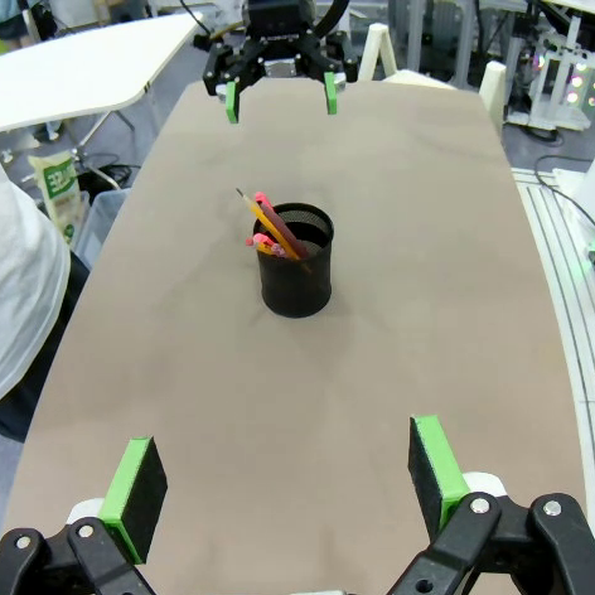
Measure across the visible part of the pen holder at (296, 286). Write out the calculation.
Real size ≈ 12.5 cm
Edge pixels: (292, 317), (297, 203)
Apparent size = √((297 - 292)² + (317 - 203)²) = 114 px
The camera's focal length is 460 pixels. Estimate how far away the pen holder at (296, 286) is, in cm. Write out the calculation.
Depth = focal length × real size / apparent size = 460 × 12.5 / 114 = 50.4 cm
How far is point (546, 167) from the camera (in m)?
2.096
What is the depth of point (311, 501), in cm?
40.1
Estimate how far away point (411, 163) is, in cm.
66.9
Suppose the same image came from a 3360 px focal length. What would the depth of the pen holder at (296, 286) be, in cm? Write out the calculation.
Depth = focal length × real size / apparent size = 3360 × 12.5 / 114 = 368.4 cm
